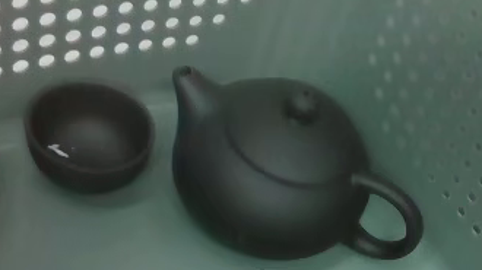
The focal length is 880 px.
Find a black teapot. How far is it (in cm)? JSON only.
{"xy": [270, 167], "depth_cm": 32.2}
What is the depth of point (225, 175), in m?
0.323
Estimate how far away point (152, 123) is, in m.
0.348
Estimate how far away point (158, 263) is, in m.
0.338
